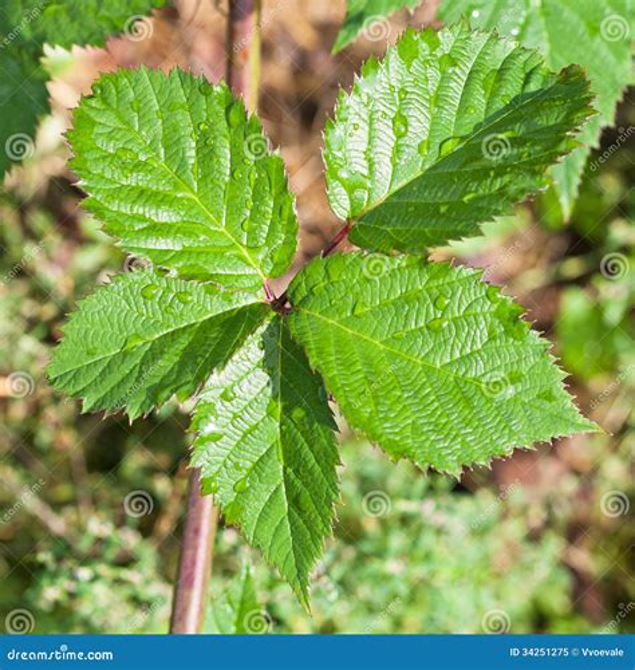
### The green leaflet at column 428, row 361 from the spot at pixel column 460, row 292, distance? In metres, please. Return JSON.
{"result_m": 0.017}

### the camera and the green leaflet at column 428, row 361 more than 0.13 m apart? Return JSON.
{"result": true}

### depth from camera for the reddish plant stem at column 194, row 560
In metres, please. Return JSON.
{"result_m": 0.322}

